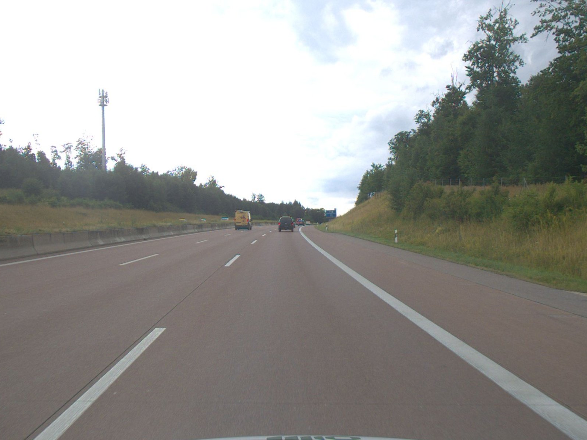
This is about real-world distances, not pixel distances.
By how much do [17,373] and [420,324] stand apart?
18.2 ft

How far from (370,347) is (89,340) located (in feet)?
11.5

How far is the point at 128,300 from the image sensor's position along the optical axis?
1101 centimetres

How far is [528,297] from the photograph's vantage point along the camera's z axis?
473 inches

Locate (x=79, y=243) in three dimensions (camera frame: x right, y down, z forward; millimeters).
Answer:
(-10663, 1116, 29383)

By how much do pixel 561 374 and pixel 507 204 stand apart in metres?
27.6

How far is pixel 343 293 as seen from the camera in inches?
485

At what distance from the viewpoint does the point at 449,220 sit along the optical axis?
40078 millimetres

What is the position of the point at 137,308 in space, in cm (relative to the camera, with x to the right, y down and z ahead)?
(-267, 144, 1009)

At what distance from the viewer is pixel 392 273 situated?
17.2m

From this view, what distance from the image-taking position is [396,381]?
570 centimetres

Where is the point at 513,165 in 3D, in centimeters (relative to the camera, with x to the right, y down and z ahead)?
(2189, -521, 5952)

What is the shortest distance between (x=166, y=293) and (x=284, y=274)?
5156 mm

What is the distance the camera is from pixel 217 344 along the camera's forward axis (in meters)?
7.27

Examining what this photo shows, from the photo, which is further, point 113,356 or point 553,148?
point 553,148

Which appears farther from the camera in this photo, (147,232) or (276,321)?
(147,232)

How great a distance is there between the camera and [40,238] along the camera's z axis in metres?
24.6

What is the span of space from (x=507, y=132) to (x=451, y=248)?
3746 centimetres

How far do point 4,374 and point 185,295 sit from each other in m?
6.04

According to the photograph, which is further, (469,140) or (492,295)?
(469,140)

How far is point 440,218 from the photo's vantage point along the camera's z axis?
44.2 m

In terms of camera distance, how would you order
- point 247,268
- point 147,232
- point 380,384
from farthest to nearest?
point 147,232 → point 247,268 → point 380,384

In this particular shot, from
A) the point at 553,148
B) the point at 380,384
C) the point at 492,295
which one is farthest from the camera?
the point at 553,148
